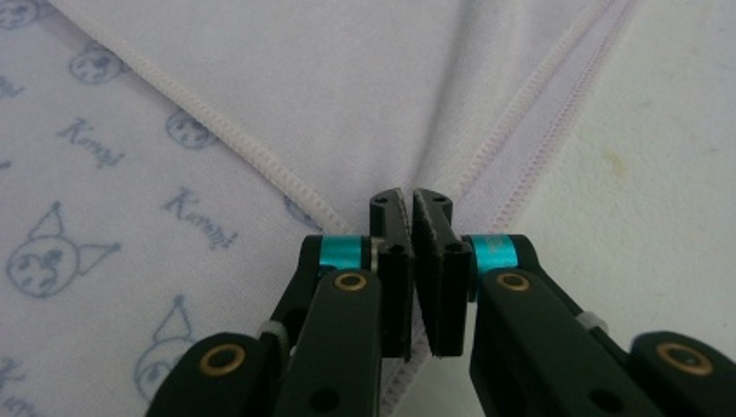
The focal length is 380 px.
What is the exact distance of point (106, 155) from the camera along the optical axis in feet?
0.418

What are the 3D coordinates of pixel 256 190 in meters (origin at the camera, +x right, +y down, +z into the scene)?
(-0.032, -0.005, 0.110)

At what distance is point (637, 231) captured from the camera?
118 millimetres

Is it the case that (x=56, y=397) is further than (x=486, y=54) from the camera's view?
No

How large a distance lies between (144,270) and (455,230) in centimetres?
8.9

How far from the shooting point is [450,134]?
0.425 ft

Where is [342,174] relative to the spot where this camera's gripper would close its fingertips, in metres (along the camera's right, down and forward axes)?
(-0.016, -0.017, 0.001)

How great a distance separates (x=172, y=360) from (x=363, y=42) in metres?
0.132

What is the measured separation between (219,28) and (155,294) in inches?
4.42

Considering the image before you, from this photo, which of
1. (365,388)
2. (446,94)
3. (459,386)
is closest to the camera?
(365,388)

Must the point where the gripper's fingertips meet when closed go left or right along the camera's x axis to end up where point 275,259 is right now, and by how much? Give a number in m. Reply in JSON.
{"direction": "left", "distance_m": 0.036}

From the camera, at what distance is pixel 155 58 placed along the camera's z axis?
0.149 metres

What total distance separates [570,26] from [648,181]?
0.078m

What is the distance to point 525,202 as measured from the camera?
12.1 cm

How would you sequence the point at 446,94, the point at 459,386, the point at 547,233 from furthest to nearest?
the point at 446,94, the point at 547,233, the point at 459,386

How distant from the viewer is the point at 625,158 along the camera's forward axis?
131 millimetres

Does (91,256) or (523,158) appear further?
(523,158)

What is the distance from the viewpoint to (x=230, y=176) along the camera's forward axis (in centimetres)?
12.3

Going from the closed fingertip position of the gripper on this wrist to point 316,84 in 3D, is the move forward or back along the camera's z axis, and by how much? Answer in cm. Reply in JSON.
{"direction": "forward", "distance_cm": 3.2}

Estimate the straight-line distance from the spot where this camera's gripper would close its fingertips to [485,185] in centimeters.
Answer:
2.9

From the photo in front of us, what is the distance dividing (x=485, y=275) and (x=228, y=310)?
0.236ft

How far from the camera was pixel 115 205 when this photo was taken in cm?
11.8

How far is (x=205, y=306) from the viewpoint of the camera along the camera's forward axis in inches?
4.14

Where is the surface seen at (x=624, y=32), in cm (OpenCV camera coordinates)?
(11.0, -7.5, 16.1)

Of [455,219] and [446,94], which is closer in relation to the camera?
[455,219]

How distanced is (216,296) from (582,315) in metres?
0.091

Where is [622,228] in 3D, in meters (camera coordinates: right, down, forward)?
(0.081, 0.007, 0.119)
